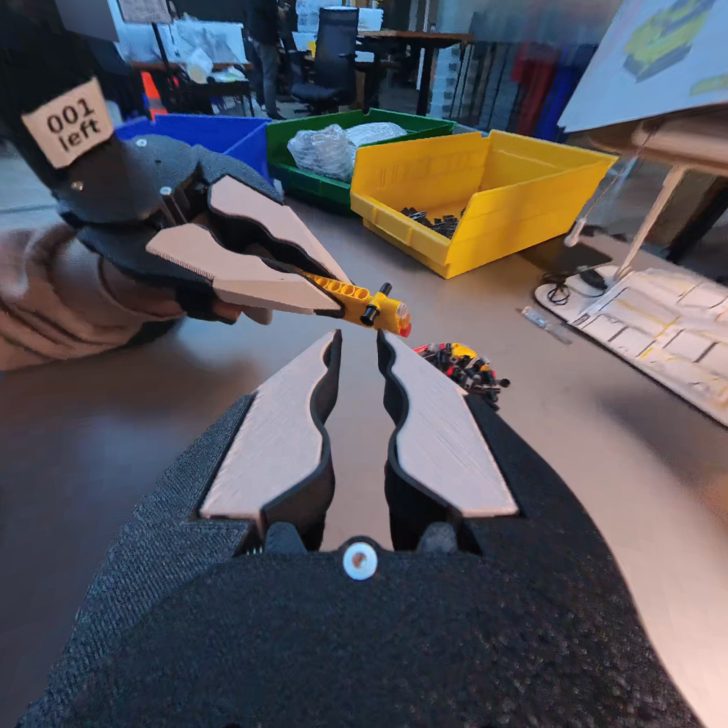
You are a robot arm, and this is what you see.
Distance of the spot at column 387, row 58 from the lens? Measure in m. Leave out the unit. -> 3.432
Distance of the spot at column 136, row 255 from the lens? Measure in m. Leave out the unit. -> 0.150
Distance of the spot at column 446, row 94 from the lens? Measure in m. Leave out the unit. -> 4.942
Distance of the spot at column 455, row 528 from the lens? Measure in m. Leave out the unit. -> 0.063
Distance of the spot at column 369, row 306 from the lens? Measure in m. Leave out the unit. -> 0.145
